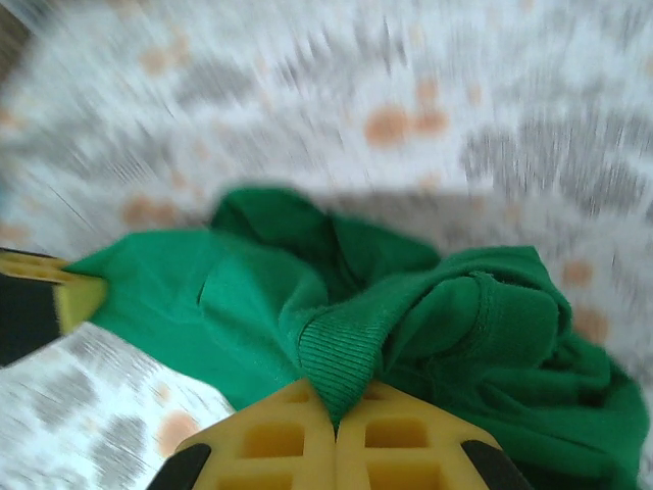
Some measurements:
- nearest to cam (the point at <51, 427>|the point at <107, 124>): the point at <51, 427>
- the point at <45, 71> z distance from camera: 25 in
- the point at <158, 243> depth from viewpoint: 10 in
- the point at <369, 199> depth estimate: 15 in
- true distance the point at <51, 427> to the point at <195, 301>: 10 in
